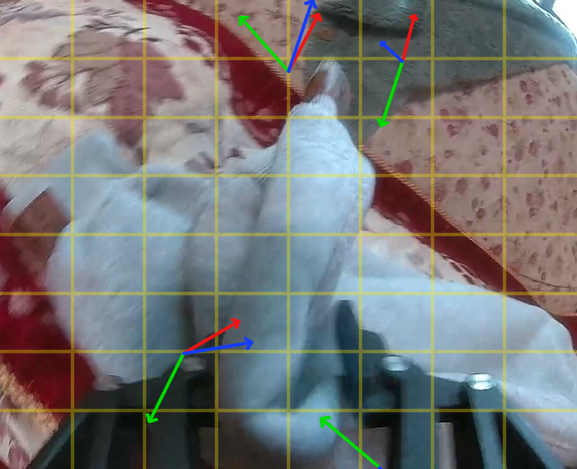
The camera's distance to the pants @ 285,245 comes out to 8.8 centimeters.
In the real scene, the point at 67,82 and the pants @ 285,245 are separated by 24.1 centimeters, point to point.
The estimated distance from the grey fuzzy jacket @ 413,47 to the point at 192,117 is 38.0 centimeters.
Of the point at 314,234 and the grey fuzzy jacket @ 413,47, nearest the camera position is the point at 314,234.
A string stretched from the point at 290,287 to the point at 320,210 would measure 2.7 centimeters.
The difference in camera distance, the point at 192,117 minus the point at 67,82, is 13.8 centimeters.
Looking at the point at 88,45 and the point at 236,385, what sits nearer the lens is the point at 236,385.
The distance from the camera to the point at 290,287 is 8.6 centimeters.
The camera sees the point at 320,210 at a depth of 9.4 centimeters.
